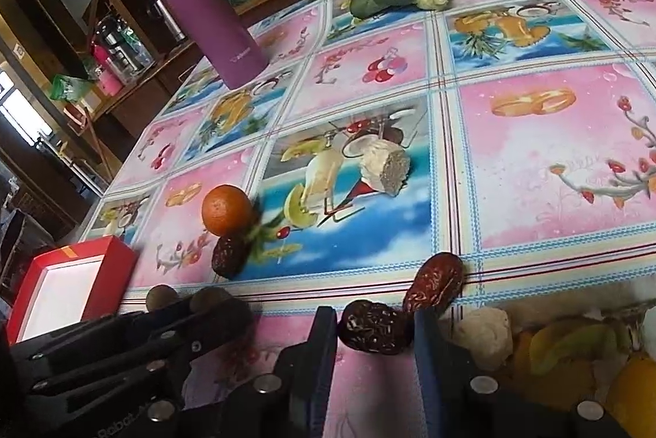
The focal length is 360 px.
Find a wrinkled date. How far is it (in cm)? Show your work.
Pixel: (369, 326)
Endpoints: (371, 352), (381, 303)
Apparent size = sqrt((381 - 371)**2 + (352 - 303)**2) = 50 px
Real size ~ 1.8 cm
Depth = focal length * real size / apparent size = 360 * 1.8 / 50 = 13.0 cm
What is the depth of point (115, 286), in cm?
23.8
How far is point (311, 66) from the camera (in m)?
0.348
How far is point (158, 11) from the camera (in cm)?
116.8
